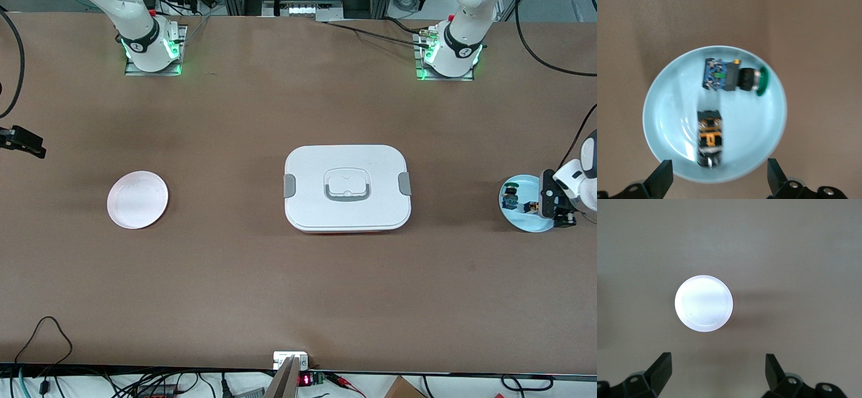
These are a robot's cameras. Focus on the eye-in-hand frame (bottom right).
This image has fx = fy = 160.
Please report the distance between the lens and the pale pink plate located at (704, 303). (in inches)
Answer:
Around 20.8 in.
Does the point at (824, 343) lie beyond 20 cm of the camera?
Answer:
yes
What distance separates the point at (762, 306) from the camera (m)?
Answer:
That's 0.534 m.
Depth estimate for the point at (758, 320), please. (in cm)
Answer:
That's 54.3 cm.
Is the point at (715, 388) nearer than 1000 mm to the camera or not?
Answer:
yes
